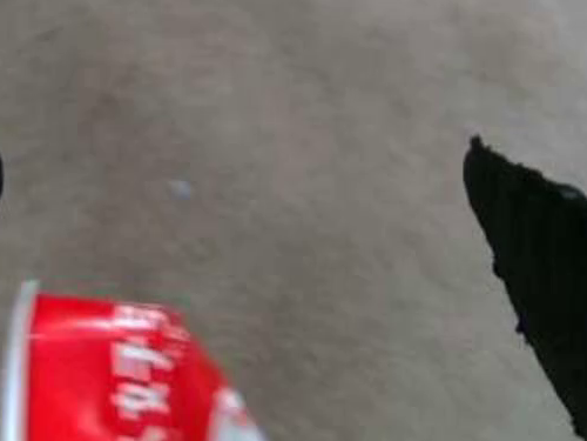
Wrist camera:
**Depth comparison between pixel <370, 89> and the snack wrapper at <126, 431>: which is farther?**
Pixel <370, 89>

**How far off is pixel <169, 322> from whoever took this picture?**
Around 213 millimetres

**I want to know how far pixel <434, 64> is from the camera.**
Around 376 millimetres

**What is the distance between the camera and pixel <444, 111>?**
Around 366 millimetres

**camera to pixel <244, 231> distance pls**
Around 269 millimetres

